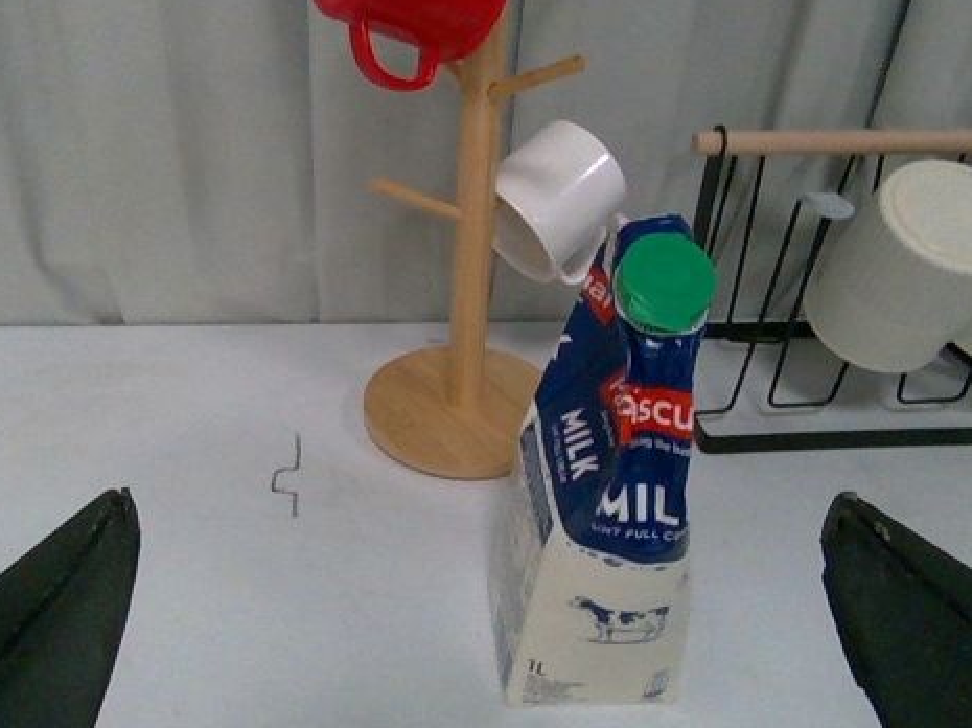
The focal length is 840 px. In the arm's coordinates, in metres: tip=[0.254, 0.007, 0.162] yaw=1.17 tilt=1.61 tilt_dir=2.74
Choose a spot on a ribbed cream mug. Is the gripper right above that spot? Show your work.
Ribbed cream mug: at (922, 237)
Where the gripper would land: below the image
Gap right in the image ≈ 0.253 m
Gap up in the image ≈ 0.294 m
Image right, in the arm's axes = (cos(yaw), sin(yaw)) = (cos(1.17), sin(1.17)) = (0.390, 0.921)
Image up, in the arm's axes = (-sin(yaw), cos(yaw)) = (-0.921, 0.390)
Move = gap right × image right + gap up × image up = 0.253 × (0.390, 0.921) + 0.294 × (-0.921, 0.390) = (-0.172, 0.348) m
Goal = tip + move = (0.254, 0.007) + (-0.172, 0.348) = (0.082, 0.355) m
Length of the move = √((-0.172)² + 0.348²) = 0.388 m
Lined up (within 0.02 m)? 0.388 ≥ 0.02, so no
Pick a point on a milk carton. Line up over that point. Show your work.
Milk carton: at (603, 501)
Where the gripper would land: below the image
Gap right in the image ≈ 0.064 m
Gap up in the image ≈ 0.136 m
Image right, in the arm's axes = (cos(yaw), sin(yaw)) = (cos(1.17), sin(1.17)) = (0.390, 0.921)
Image up, in the arm's axes = (-sin(yaw), cos(yaw)) = (-0.921, 0.390)
Move = gap right × image right + gap up × image up = 0.064 × (0.390, 0.921) + 0.136 × (-0.921, 0.390) = (-0.100, 0.112) m
Goal = tip + move = (0.254, 0.007) + (-0.100, 0.112) = (0.154, 0.119) m
Length of the move = √((-0.100)² + 0.112²) = 0.150 m
Lined up to begin with (within 0.02 m)? 0.150 ≥ 0.02, so no
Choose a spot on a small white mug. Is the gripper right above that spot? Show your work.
Small white mug: at (561, 193)
Where the gripper would land: below the image
Gap right in the image ≈ 0.086 m
Gap up in the image ≈ 0.345 m
Image right, in the arm's axes = (cos(yaw), sin(yaw)) = (cos(1.17), sin(1.17)) = (0.390, 0.921)
Image up, in the arm's axes = (-sin(yaw), cos(yaw)) = (-0.921, 0.390)
Move = gap right × image right + gap up × image up = 0.086 × (0.390, 0.921) + 0.345 × (-0.921, 0.390) = (-0.284, 0.214) m
Goal = tip + move = (0.254, 0.007) + (-0.284, 0.214) = (-0.030, 0.221) m
Length of the move = √((-0.284)² + 0.214²) = 0.356 m
Lined up (within 0.02 m)? 0.356 ≥ 0.02, so no
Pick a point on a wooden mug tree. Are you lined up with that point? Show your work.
Wooden mug tree: at (456, 375)
Where the gripper would land: below the image
Gap right in the image ≈ 0.038 m
Gap up in the image ≈ 0.349 m
Image right, in the arm's axes = (cos(yaw), sin(yaw)) = (cos(1.17), sin(1.17)) = (0.390, 0.921)
Image up, in the arm's axes = (-sin(yaw), cos(yaw)) = (-0.921, 0.390)
Move = gap right × image right + gap up × image up = 0.038 × (0.390, 0.921) + 0.349 × (-0.921, 0.390) = (-0.307, 0.171) m
Goal = tip + move = (0.254, 0.007) + (-0.307, 0.171) = (-0.053, 0.178) m
Length of the move = √((-0.307)² + 0.171²) = 0.351 m
Lined up (within 0.02 m)? 0.351 ≥ 0.02, so no
